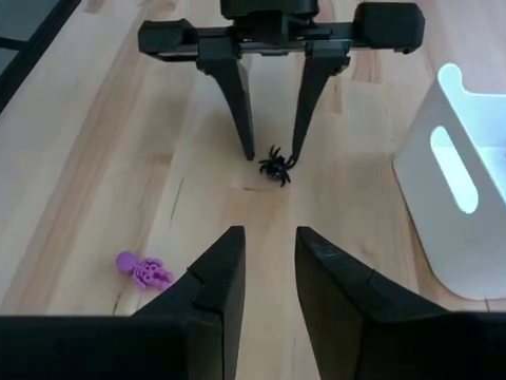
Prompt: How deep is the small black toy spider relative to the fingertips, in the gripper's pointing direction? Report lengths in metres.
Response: 0.152 m

